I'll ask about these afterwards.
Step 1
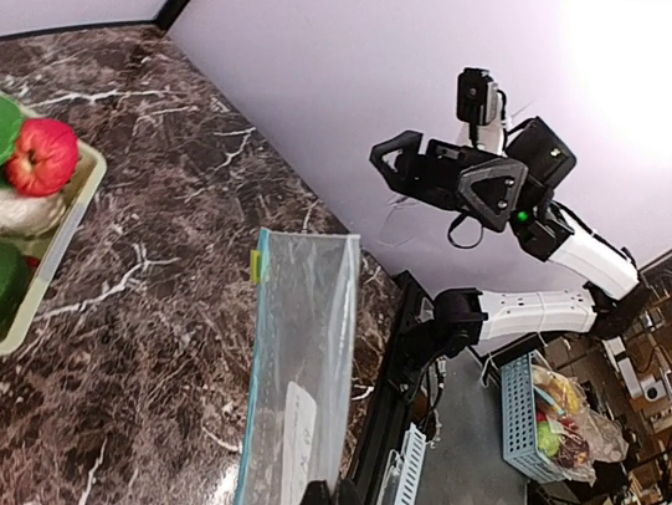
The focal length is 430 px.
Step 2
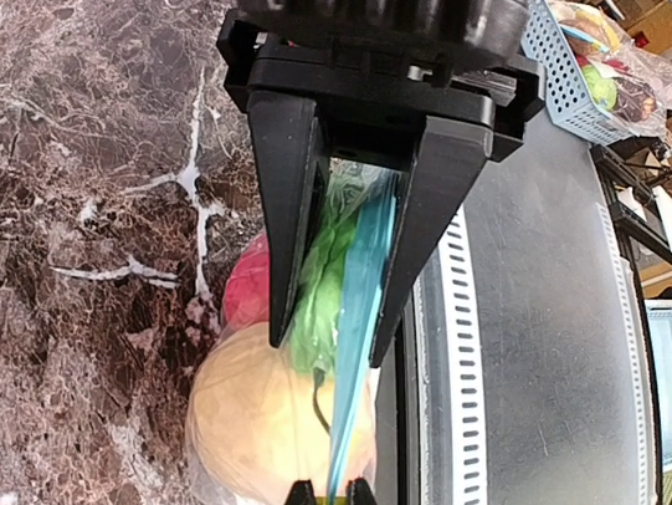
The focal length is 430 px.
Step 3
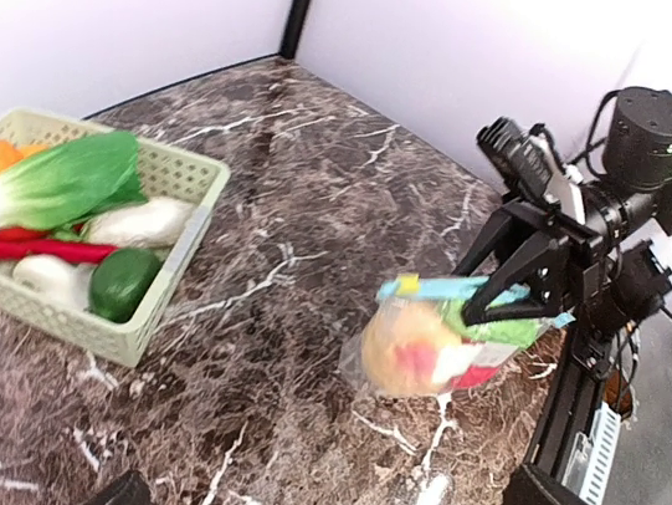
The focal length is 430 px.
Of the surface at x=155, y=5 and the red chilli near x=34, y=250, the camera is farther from the surface at x=155, y=5.
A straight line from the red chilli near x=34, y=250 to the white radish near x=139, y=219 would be 0.108m long.
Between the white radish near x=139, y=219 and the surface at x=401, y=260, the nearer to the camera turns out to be the white radish near x=139, y=219.
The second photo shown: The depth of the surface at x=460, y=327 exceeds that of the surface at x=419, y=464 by 0.061m.
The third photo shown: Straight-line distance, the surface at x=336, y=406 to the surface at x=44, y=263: 0.295m.
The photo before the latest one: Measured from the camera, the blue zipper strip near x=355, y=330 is 0.118m away.
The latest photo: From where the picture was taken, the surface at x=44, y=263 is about 0.318m away.
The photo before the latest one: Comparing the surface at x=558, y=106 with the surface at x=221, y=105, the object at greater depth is the surface at x=558, y=106.
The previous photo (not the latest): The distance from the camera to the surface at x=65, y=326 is 0.186m.
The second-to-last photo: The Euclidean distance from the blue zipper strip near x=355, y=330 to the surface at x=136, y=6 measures 0.318m.
